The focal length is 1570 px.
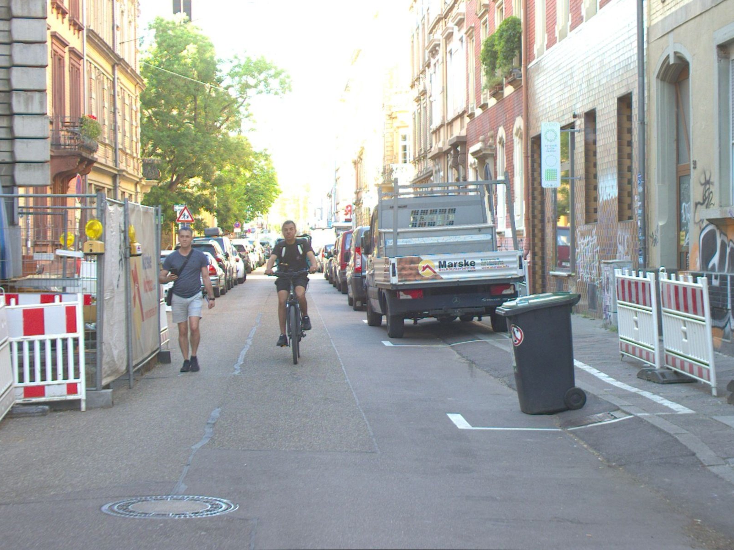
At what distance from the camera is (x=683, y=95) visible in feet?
74.6

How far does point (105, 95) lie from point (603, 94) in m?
28.0

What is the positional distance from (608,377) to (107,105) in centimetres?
3809

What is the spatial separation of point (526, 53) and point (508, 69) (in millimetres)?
3161

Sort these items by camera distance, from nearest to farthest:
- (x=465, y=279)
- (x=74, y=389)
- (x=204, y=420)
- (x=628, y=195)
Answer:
(x=204, y=420), (x=74, y=389), (x=465, y=279), (x=628, y=195)

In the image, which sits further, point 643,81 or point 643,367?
point 643,81

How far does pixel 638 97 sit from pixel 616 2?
2.56 m

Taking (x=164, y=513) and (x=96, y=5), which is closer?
(x=164, y=513)

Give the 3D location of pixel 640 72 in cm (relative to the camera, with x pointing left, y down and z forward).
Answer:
(-432, -319, 2478)

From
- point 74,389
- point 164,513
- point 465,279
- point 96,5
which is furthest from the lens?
point 96,5

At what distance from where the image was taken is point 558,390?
14.2 metres

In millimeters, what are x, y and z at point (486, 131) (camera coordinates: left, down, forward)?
(-3545, -4232, 46618)

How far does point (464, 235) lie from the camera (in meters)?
26.1

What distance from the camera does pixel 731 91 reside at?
19.5 m

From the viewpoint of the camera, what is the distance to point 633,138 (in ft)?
83.7

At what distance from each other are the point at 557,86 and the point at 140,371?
721 inches

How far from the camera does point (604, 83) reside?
27.8 meters

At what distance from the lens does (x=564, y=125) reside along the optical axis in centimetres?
2899

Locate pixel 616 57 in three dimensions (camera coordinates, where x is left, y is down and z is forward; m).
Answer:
(-4.25, -3.68, 26.79)

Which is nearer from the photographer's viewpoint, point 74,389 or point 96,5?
point 74,389

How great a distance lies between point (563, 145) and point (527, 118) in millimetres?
9028

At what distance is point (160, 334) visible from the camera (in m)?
18.6

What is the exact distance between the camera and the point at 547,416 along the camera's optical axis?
1418 centimetres
